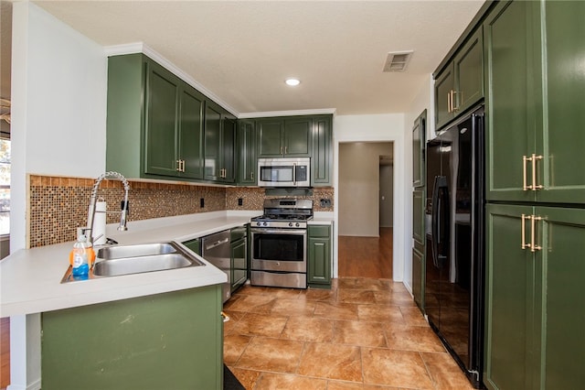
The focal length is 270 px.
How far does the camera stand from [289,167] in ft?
12.2

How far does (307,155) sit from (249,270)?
1.71 metres

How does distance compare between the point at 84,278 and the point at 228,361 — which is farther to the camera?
the point at 228,361

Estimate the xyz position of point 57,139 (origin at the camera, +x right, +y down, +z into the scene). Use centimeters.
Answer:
(-154, -36, 178)

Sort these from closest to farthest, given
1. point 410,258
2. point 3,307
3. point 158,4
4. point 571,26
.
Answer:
point 3,307 < point 571,26 < point 158,4 < point 410,258

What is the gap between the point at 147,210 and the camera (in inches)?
105

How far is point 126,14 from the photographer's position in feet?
5.71

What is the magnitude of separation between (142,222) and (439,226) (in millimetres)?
2575

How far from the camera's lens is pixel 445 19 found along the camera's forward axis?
5.82 feet

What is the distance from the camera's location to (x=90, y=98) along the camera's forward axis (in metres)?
2.04

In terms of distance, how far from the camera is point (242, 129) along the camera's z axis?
3893 mm

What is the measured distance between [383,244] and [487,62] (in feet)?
17.3

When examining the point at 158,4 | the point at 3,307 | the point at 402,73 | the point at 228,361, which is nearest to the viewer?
the point at 3,307

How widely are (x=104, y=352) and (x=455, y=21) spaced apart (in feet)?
8.49

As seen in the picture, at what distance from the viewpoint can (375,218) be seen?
766 cm

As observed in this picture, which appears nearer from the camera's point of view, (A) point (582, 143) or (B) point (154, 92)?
(A) point (582, 143)

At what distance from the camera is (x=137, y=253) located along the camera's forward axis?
1.78m

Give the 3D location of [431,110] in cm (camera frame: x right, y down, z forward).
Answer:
(133, -81, 260)

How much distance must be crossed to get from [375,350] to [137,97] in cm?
267

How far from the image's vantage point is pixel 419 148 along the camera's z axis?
296cm

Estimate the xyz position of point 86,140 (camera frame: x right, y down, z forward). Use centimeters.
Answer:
(-152, -40, 201)

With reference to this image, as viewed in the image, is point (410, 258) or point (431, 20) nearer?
point (431, 20)

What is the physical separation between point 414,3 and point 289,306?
2.78 metres
